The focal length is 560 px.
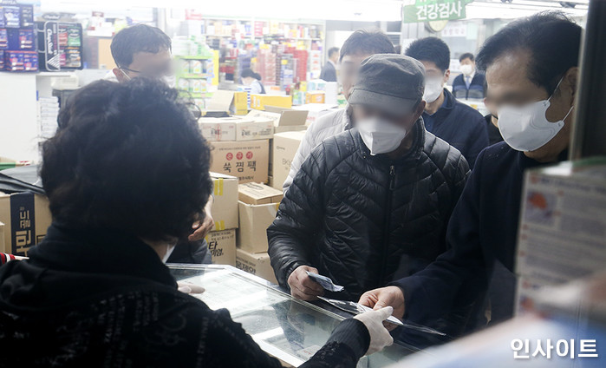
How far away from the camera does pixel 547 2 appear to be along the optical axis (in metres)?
8.11

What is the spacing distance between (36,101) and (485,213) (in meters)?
5.73

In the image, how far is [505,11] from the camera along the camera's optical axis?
955cm

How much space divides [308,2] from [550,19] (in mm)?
7381

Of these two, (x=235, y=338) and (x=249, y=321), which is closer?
(x=235, y=338)

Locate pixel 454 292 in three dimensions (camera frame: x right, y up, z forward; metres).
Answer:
(0.49, -0.35, 1.81)

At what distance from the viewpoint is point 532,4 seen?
8.28 m

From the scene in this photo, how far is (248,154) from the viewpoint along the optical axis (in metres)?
4.68

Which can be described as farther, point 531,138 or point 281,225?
point 281,225

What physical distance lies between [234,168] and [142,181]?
3569mm

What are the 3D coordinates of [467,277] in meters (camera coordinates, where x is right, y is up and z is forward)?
(0.52, -0.29, 1.78)

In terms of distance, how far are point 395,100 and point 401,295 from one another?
71cm

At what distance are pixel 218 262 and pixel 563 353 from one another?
3.45 meters

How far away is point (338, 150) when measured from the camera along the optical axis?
213 cm

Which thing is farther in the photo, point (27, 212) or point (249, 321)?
point (27, 212)

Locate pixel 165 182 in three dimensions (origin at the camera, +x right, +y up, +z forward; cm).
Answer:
(-27, 0, 110)

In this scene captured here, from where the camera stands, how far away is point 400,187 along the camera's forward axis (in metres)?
2.01

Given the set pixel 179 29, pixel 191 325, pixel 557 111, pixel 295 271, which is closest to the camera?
pixel 191 325

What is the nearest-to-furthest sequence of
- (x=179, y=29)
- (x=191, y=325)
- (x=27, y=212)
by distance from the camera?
(x=191, y=325), (x=27, y=212), (x=179, y=29)

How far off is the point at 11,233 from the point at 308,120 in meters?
3.04

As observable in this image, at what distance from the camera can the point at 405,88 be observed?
2.04 m

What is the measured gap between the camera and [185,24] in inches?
449

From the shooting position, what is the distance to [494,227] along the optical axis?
65.4 inches
